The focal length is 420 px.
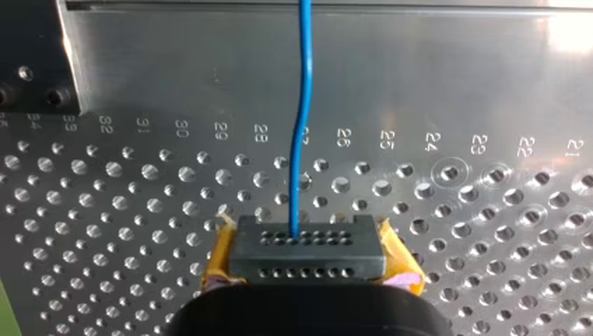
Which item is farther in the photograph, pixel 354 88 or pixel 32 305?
pixel 32 305

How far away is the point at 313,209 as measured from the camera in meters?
0.216

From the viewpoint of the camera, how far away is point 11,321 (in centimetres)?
28.8

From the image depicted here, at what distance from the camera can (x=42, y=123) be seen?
219 mm

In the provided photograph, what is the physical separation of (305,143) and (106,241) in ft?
0.438

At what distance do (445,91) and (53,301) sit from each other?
0.269 m

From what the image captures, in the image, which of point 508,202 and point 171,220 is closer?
point 508,202

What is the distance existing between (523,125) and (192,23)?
5.94 inches

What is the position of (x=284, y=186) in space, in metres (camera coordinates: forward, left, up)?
(0.213, 0.007, -0.004)

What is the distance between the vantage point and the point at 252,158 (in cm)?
20.9

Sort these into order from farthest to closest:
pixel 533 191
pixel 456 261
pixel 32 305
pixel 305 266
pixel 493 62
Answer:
1. pixel 32 305
2. pixel 456 261
3. pixel 533 191
4. pixel 493 62
5. pixel 305 266

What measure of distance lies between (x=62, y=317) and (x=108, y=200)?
0.104 meters

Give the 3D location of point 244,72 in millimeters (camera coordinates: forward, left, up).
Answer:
(191, 25, 49)

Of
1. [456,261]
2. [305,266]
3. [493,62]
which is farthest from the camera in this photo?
[456,261]

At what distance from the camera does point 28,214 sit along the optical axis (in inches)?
9.68

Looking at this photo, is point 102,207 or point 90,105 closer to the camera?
point 90,105

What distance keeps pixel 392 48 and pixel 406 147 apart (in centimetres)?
4.5

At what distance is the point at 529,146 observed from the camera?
0.186 metres

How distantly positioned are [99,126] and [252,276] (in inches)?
5.85

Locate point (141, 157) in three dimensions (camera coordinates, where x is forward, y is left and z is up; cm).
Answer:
(21.9, 8.1, 1.2)

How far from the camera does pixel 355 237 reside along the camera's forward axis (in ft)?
0.373

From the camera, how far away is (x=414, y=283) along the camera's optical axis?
113mm

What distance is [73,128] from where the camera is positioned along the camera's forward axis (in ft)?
0.712
